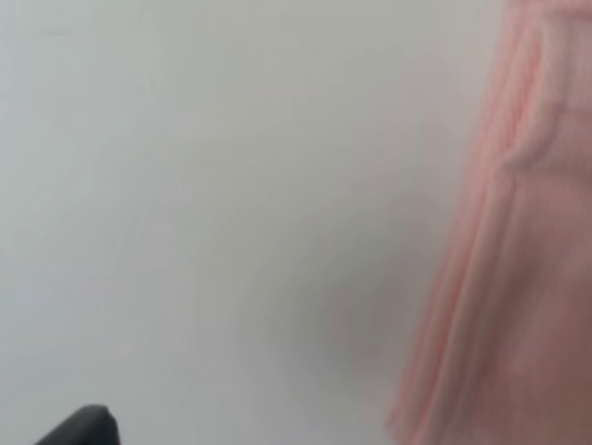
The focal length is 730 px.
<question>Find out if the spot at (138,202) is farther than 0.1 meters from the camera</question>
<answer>yep</answer>
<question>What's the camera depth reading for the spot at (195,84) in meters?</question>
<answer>0.159 meters</answer>
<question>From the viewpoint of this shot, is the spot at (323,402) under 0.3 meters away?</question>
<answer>yep</answer>
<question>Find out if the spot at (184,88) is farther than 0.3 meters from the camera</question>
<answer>nope</answer>
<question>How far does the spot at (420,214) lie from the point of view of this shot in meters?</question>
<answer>0.167 meters</answer>
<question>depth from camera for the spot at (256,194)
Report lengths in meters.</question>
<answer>0.166 meters</answer>
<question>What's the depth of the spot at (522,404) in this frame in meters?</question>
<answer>0.177 meters</answer>
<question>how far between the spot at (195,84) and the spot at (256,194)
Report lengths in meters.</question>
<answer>0.027 meters</answer>
